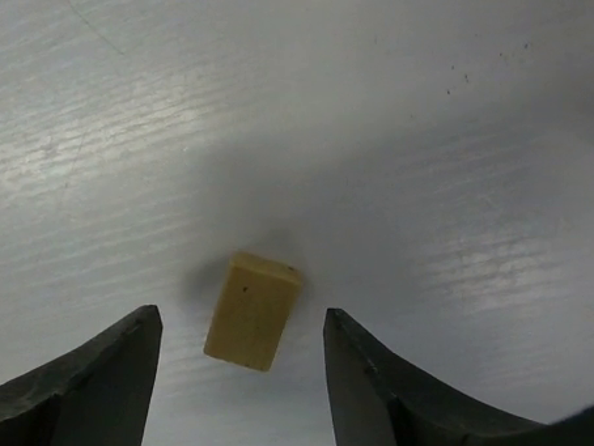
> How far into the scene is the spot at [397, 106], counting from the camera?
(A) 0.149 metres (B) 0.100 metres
A
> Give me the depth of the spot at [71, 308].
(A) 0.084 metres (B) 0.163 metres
B
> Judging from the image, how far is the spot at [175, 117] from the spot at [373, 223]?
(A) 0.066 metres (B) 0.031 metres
A
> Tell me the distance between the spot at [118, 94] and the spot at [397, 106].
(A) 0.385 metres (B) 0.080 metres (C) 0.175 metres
B
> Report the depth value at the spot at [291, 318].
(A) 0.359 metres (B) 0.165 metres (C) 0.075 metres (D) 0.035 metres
B
